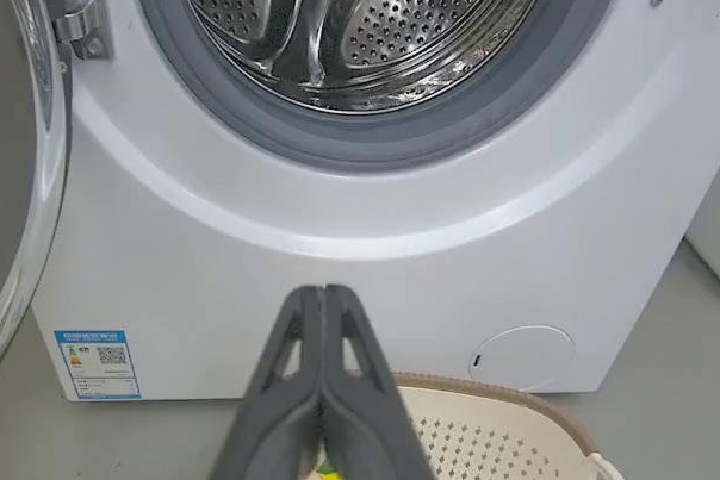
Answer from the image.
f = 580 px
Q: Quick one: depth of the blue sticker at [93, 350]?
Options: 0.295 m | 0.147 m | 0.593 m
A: 0.593 m
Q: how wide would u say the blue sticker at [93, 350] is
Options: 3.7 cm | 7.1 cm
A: 7.1 cm
